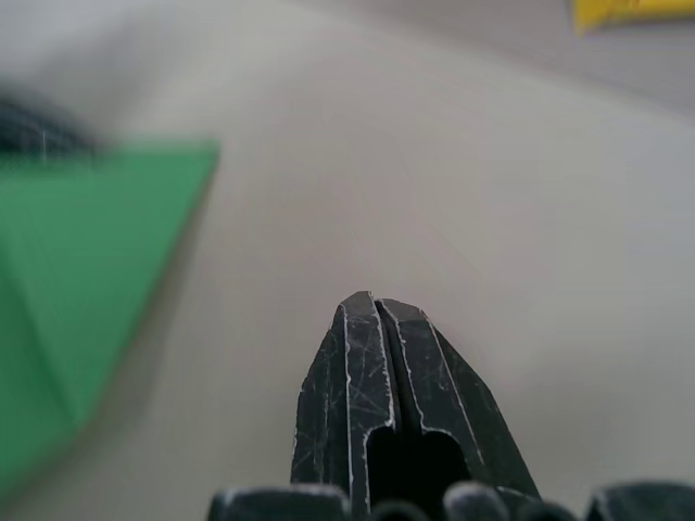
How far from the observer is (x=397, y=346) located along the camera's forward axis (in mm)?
70

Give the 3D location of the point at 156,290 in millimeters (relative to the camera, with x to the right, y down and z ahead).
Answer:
(-59, 10, 131)

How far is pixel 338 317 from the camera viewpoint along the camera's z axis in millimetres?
76

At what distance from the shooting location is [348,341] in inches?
2.73

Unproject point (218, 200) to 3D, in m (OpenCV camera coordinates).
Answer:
(-0.044, -0.020, 0.146)

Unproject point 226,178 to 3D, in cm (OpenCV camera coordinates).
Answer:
(-4.3, -2.8, 15.0)

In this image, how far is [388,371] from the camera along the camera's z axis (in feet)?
0.213

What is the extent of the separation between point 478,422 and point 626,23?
7.71 inches

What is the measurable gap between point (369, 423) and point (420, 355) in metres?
0.015

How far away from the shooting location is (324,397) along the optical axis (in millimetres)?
63

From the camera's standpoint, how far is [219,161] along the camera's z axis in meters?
0.155

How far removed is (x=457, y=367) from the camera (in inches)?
2.62

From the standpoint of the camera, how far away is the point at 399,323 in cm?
7.5

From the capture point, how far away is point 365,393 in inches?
2.40
